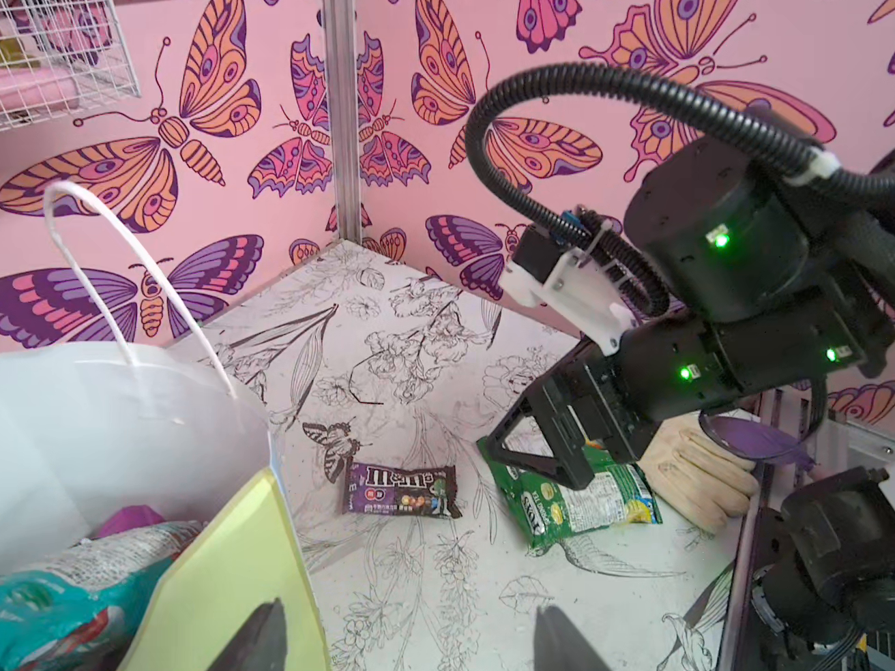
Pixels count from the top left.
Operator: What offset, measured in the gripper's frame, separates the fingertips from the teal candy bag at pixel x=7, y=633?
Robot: 14.1 cm to the left, 6.1 cm down and 4.2 cm forward to get there.
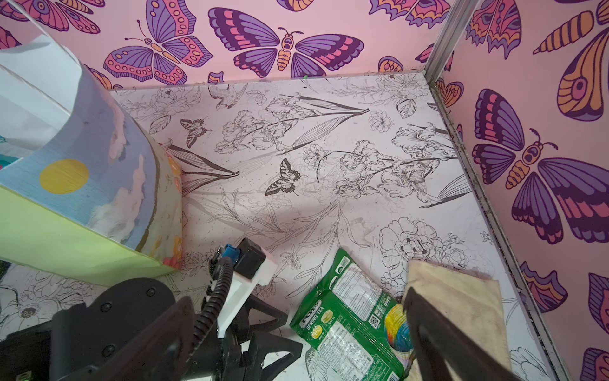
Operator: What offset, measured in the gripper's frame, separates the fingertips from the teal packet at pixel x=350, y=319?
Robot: 6.8 cm to the right, 19.4 cm down and 12.4 cm forward to get there.
